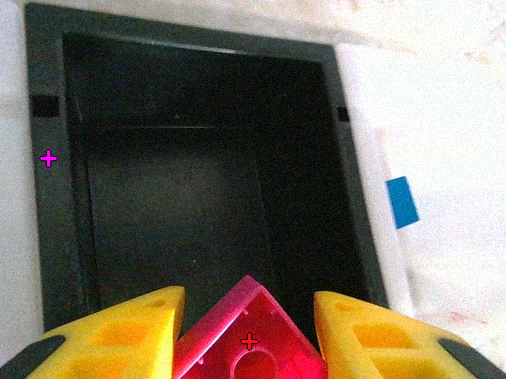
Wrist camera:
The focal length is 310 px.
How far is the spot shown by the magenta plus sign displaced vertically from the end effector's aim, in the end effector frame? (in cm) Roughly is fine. up by 4 cm
